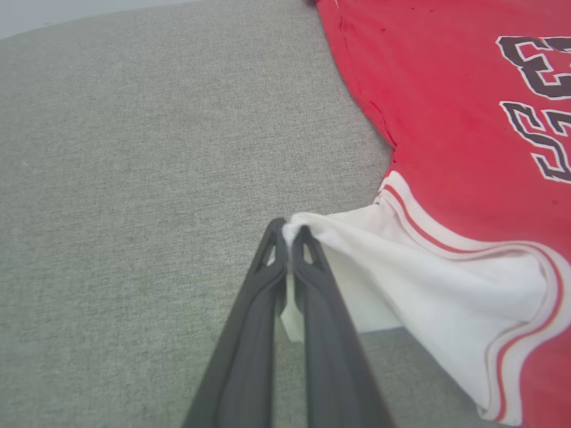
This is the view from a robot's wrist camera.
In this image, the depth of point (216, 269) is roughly 156 mm.
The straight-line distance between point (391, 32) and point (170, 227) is 246 mm.
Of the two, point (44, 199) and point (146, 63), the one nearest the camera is point (44, 199).
